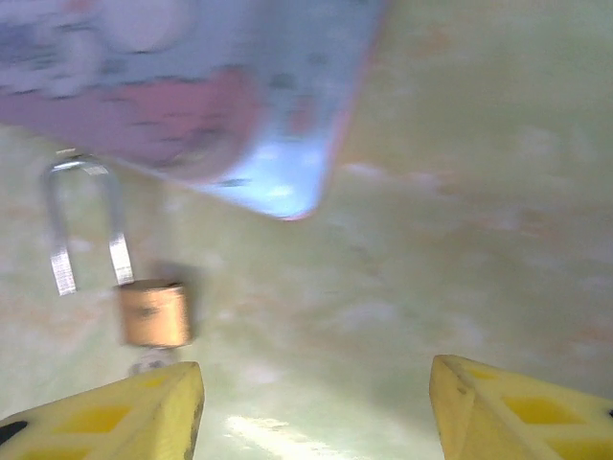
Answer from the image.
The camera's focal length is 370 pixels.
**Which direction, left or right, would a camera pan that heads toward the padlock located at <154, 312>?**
left

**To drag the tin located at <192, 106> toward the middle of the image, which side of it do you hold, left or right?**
right

